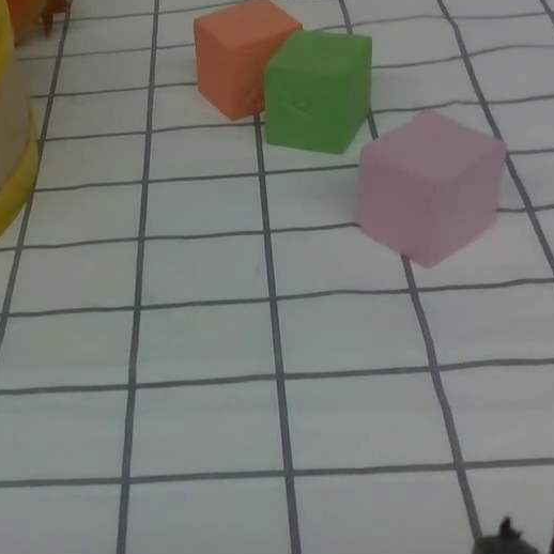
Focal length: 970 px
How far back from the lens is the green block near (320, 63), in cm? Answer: 38.2 cm.
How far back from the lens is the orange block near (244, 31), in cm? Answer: 41.1 cm.
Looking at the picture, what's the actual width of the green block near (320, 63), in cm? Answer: 4.2 cm.
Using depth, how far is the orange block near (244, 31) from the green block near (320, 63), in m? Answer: 0.046 m.
